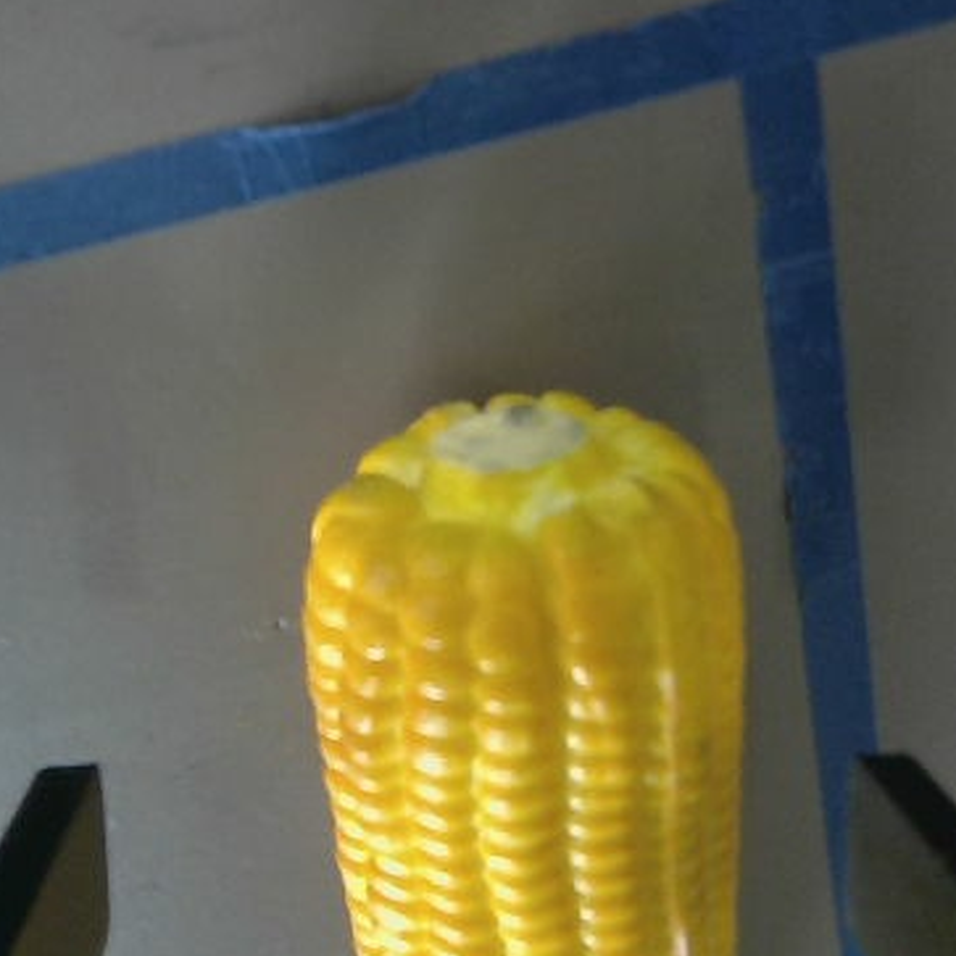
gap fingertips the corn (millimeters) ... 50
